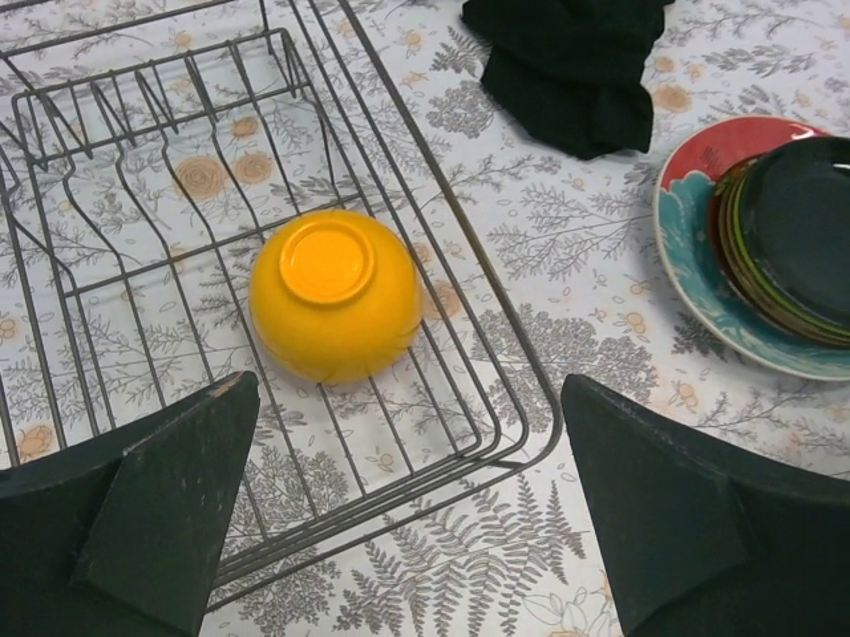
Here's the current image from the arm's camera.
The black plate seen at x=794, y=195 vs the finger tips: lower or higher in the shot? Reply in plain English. The black plate seen at x=794, y=195 is higher in the shot.
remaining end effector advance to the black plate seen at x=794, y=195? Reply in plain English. Along the tool axis, the black plate seen at x=794, y=195 sits beyond the tool tip by 8.5 in.
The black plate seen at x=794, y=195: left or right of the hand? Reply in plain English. The black plate seen at x=794, y=195 is positioned to the gripper's right.
